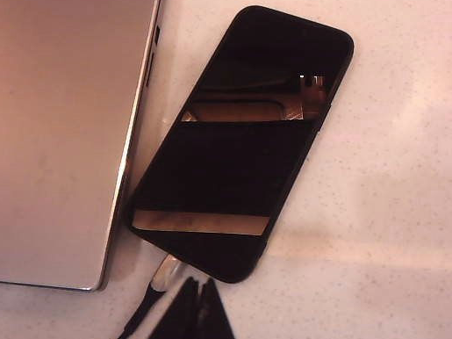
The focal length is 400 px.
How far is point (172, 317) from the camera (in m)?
0.083
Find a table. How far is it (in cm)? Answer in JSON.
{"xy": [426, 195], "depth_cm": 21.6}
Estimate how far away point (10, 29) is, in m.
0.274
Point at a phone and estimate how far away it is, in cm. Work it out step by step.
Location: (243, 141)
Edge pixels: (179, 260), (300, 17)
Size in pixels = √((300 − 179)² + (260 − 17)²) = 271 px
Actual size ≈ 16.7 cm
Depth = focal length × actual size / size in pixels = 400 × 16.7 / 271 = 24.6 cm
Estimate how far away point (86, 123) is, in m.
0.237
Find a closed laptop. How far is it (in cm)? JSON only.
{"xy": [41, 105], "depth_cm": 24.6}
